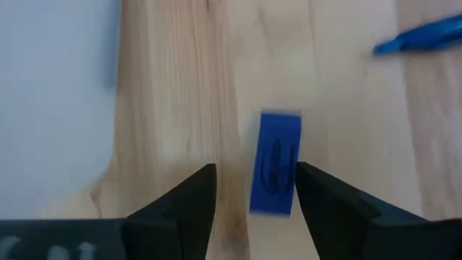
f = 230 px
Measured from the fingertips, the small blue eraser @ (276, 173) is 0.010 m away.
